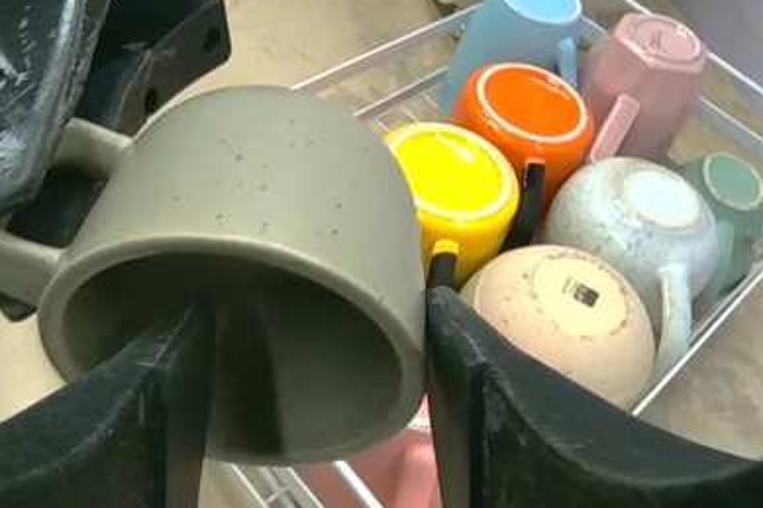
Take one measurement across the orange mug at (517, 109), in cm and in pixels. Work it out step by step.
Physical span ≈ 8.9 cm
Endpoints: (496, 63), (555, 191)
Apparent span = √((555 - 496)² + (191 - 63)²) = 141 px
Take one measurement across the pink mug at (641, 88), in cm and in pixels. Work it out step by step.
Physical span ≈ 7.3 cm
Endpoints: (579, 88), (701, 88)
Apparent span = 701 - 579 = 122 px
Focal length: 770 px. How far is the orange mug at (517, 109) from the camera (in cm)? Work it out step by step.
Distance from the camera = focal length × physical span / apparent span = 770 × 8.9 / 141 = 48.6 cm
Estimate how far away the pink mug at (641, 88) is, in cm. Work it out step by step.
Distance from the camera = focal length × physical span / apparent span = 770 × 7.3 / 122 = 46.1 cm
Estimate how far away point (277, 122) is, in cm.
13.7
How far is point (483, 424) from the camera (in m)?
0.09
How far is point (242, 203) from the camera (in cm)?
11.9
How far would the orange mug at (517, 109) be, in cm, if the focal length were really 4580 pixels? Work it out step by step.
Distance from the camera = focal length × physical span / apparent span = 4580 × 8.9 / 141 = 289.1 cm
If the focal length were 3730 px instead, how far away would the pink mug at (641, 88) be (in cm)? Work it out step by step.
Distance from the camera = focal length × physical span / apparent span = 3730 × 7.3 / 122 = 223.2 cm
